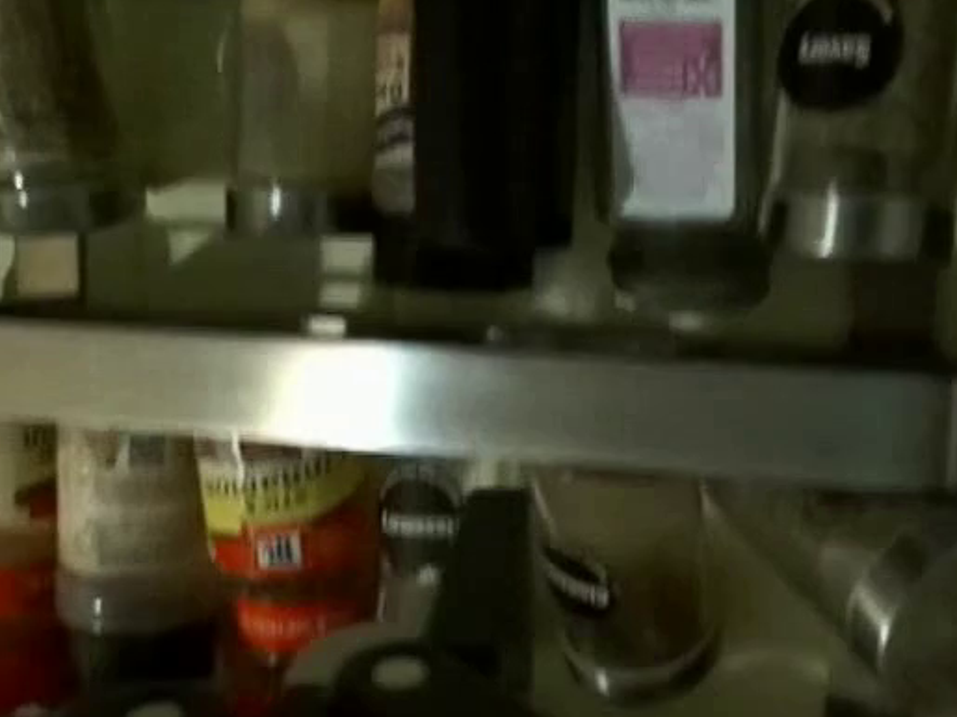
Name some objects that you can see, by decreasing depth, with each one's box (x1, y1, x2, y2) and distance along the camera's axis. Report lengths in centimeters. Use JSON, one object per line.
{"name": "yellow red spice container", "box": [197, 438, 381, 667], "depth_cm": 35.6}
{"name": "glass spice jar", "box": [531, 470, 719, 704], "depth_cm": 32.8}

